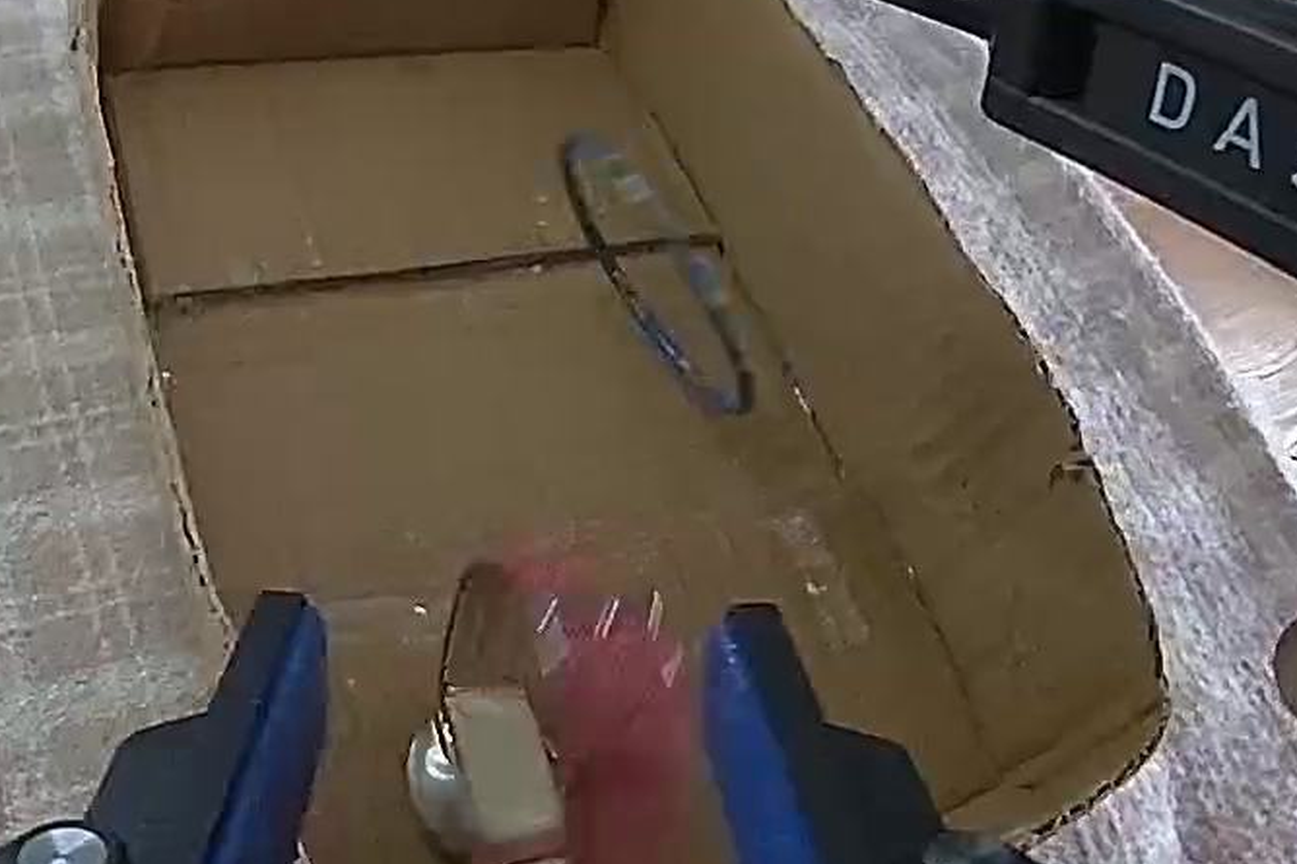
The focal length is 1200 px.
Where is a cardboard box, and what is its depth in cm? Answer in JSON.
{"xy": [346, 63], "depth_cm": 32.6}
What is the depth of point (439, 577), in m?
0.240
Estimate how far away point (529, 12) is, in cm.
34.0
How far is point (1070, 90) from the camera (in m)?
0.100
